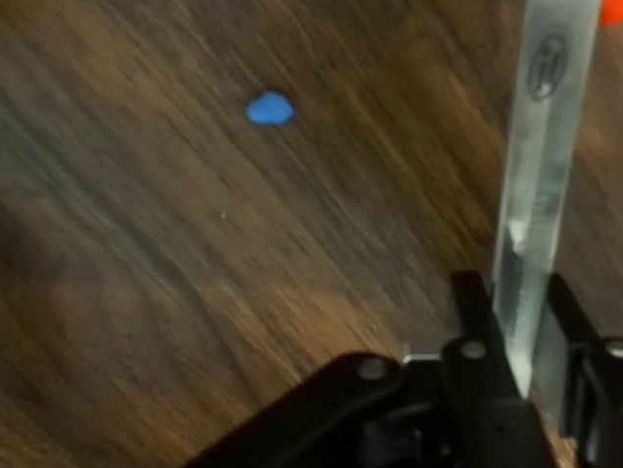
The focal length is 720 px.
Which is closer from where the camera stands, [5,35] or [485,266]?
[5,35]

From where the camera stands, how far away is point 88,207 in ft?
0.56

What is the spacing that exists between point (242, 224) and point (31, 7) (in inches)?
2.46

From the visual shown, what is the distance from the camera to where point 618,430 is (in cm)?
10.4

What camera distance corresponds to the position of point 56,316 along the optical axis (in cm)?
18.6

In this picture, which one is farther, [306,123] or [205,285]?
[205,285]

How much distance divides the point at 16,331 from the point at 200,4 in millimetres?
97

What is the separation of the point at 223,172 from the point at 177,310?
0.04 m

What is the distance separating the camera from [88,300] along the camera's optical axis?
0.18 meters

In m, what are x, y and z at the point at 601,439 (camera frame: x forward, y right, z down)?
(0.117, 0.049, 0.034)

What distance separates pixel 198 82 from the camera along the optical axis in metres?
0.15

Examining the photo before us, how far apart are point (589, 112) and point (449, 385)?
0.253 feet

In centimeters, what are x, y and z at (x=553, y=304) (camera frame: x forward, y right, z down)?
(14.5, 5.0, 1.5)

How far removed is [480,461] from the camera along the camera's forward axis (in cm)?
9.0

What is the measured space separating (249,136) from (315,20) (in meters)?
0.03

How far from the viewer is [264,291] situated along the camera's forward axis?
0.18 meters

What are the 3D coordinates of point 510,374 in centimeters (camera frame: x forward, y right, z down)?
(11.9, 3.4, 2.4)

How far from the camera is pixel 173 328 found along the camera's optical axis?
0.19 metres

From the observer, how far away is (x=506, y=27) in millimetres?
148

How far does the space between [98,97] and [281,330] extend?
7.2 cm

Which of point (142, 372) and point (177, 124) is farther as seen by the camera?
point (142, 372)
